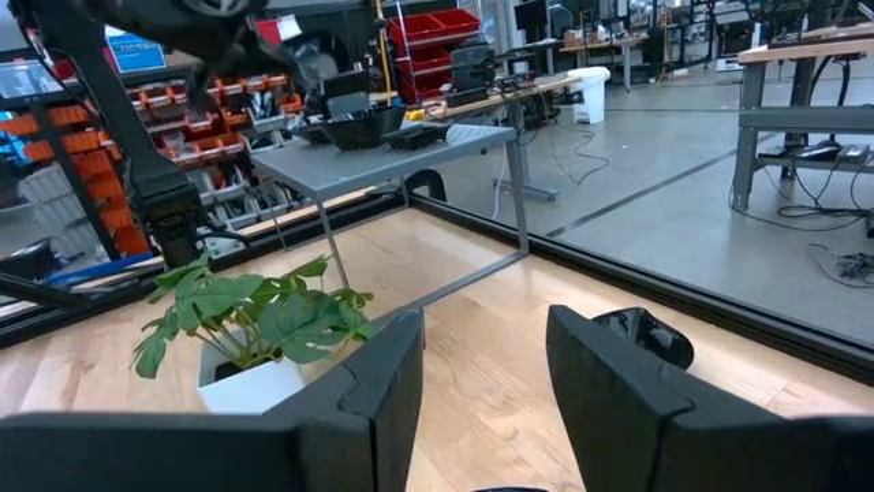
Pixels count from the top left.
Would lifting the white pot at 250,391 straight up in the picture leave it on the right side of the image?
=> no
If you swept your gaze across the photo from one side edge to the other, which edge, left or right, should you start from to reach the white pot at 250,391 as late as possible?
=> right
